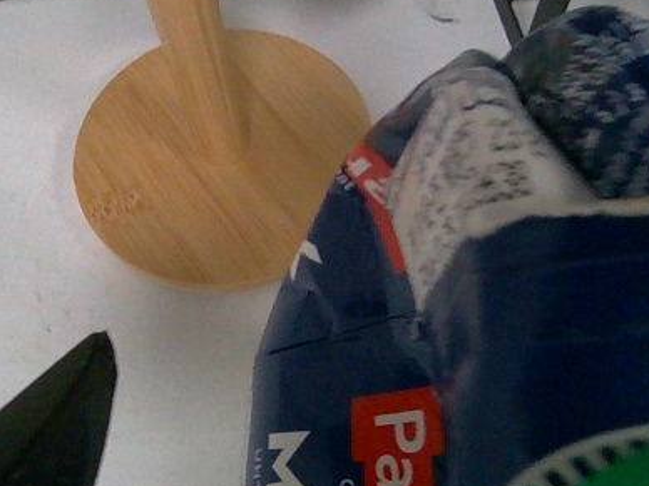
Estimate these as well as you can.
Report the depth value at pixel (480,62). 72 mm
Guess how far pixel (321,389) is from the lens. 118 mm
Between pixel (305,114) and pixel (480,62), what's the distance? 214 mm
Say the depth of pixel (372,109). 298 mm
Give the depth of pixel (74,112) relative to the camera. 299 mm
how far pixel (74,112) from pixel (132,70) 35 mm
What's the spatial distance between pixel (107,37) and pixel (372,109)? 135 mm
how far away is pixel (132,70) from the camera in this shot 291 mm
